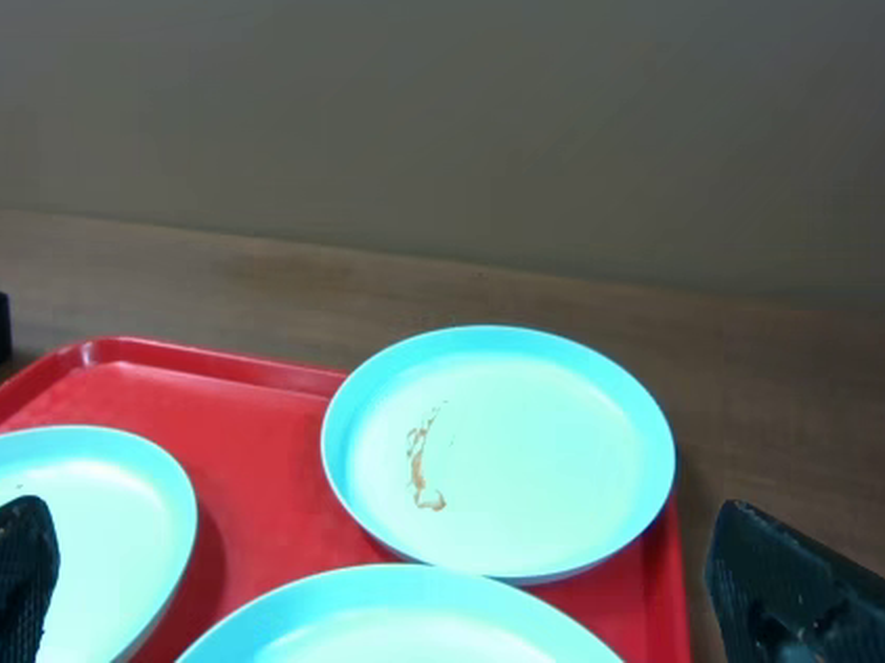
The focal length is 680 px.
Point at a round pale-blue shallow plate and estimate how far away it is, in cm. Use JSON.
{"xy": [502, 454], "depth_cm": 38.7}
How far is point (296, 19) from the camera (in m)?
0.610
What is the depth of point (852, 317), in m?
0.542
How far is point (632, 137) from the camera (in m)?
0.560
